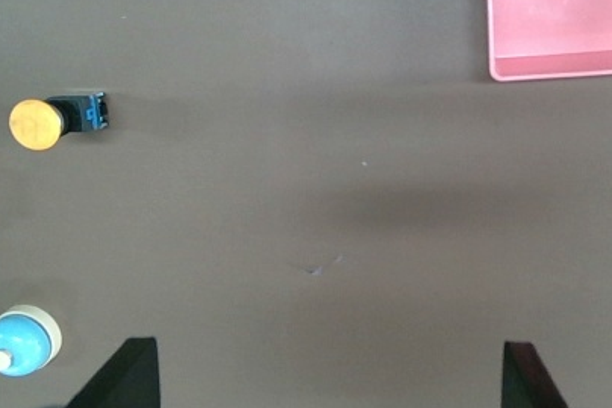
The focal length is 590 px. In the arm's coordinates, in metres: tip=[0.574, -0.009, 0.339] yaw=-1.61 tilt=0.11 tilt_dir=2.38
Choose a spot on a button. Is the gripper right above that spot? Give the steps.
Button: pixel (40, 122)
Going straight down, the gripper lands at: (387, 133)
Gap right in the picture ≈ -0.259 m
Gap up in the picture ≈ 0.023 m
Picture right, in the arm's axes = (cos(yaw), sin(yaw)) = (cos(-1.61), sin(-1.61)) = (-0.039, -0.999)
Picture up, in the arm's axes = (-sin(yaw), cos(yaw)) = (0.999, -0.039)
Move = gap right * picture right + gap up * picture up = -0.259 * (-0.039, -0.999) + 0.023 * (0.999, -0.039) = (0.033, 0.258) m
New position = tip + move = (0.574, -0.009) + (0.033, 0.258) = (0.607, 0.249) m
Length of the move = sqrt(0.033^2 + 0.258^2) = 0.260 m
Lined up (within 0.02 m)? 0.260 >= 0.02, so no
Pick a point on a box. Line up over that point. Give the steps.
Box: pixel (593, 12)
Going straight down, the gripper lands at: (387, 133)
Gap right in the picture ≈ 0.166 m
Gap up in the picture ≈ 0.100 m
Picture right, in the arm's axes = (cos(yaw), sin(yaw)) = (cos(-1.61), sin(-1.61)) = (-0.039, -0.999)
Picture up, in the arm's axes = (-sin(yaw), cos(yaw)) = (0.999, -0.039)
Move = gap right * picture right + gap up * picture up = 0.166 * (-0.039, -0.999) + 0.100 * (0.999, -0.039) = (0.093, -0.170) m
New position = tip + move = (0.574, -0.009) + (0.093, -0.170) = (0.667, -0.179) m
Length of the move = sqrt(0.093^2 + (-0.170)^2) = 0.194 m
Lined up already (within 0.02 m)? 0.194 >= 0.02, so no
